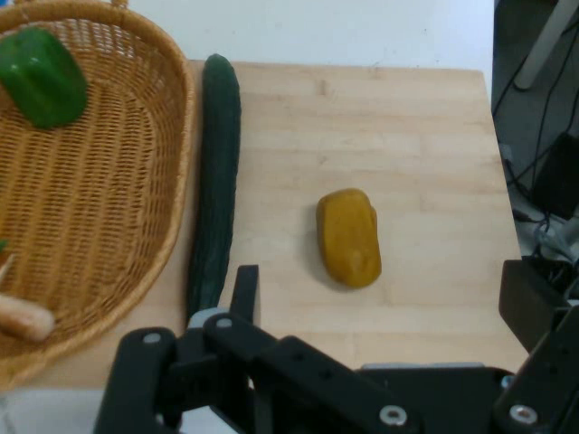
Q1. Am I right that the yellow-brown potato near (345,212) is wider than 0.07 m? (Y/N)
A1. N.

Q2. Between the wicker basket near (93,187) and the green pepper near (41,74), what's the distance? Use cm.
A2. 11.2 cm.

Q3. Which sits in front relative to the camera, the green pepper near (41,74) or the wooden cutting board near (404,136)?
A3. The green pepper.

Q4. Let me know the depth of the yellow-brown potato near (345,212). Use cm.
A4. 48.9 cm.

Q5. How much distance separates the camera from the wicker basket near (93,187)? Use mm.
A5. 530 mm.

